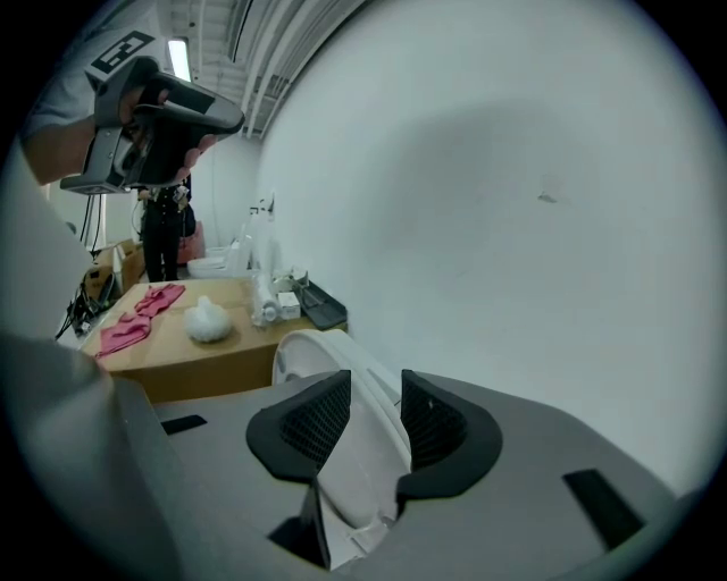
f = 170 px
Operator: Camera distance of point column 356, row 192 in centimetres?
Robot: 44.8
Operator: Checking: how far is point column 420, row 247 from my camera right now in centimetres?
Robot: 31.5
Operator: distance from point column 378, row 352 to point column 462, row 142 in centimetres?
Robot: 48.7
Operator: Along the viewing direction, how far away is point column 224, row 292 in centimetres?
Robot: 57.1
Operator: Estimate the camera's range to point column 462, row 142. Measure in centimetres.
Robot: 22.5
